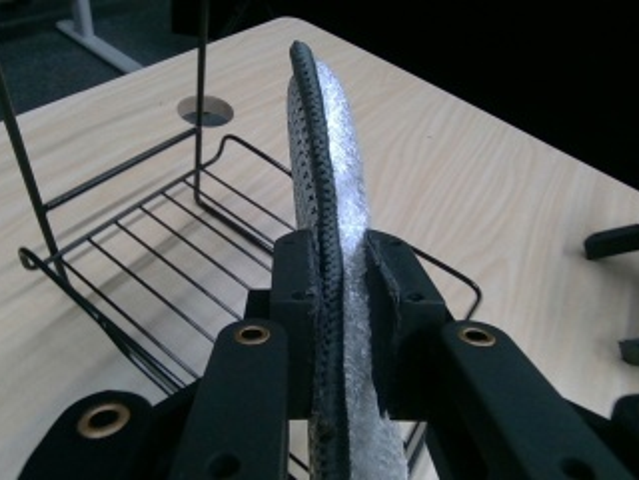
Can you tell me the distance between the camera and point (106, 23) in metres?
1.817

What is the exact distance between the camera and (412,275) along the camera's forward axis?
0.087m

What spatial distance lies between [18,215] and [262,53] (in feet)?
1.031

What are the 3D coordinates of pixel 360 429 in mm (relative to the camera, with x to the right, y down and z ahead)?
(8, 36, 82)

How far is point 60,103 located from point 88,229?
0.467 ft

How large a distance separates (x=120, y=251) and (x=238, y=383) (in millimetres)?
237

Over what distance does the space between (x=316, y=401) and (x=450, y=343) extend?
0.095ft

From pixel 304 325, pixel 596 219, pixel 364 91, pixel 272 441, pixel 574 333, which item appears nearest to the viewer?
pixel 272 441

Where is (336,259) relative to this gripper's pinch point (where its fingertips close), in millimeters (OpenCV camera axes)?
(-1, -3, -17)

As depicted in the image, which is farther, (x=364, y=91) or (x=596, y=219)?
(x=364, y=91)

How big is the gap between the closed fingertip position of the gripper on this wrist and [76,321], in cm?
18.4

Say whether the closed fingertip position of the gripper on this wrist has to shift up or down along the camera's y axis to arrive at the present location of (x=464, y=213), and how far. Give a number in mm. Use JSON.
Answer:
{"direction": "up", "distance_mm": 31}

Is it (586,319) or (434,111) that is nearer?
(586,319)

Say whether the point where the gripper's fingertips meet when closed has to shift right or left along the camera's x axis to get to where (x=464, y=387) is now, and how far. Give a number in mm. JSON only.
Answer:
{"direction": "right", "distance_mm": 16}

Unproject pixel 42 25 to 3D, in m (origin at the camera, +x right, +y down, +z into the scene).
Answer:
(-1.116, -0.867, 1.686)

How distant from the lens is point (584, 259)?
1.230 ft

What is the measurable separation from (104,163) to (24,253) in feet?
0.457

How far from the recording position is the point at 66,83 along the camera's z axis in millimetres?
1485

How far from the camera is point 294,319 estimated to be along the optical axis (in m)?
0.078

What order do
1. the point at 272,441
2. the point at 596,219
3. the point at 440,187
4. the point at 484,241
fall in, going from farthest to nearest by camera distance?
the point at 596,219, the point at 440,187, the point at 484,241, the point at 272,441

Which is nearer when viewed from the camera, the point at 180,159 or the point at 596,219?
the point at 180,159

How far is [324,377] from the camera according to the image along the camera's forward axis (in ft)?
0.277

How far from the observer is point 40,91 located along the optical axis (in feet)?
4.672

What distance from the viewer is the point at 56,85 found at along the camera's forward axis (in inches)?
57.56

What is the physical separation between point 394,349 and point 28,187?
180mm

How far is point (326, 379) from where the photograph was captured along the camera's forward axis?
0.084 metres

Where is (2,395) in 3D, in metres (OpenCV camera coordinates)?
(-0.151, 0.074, 0.198)
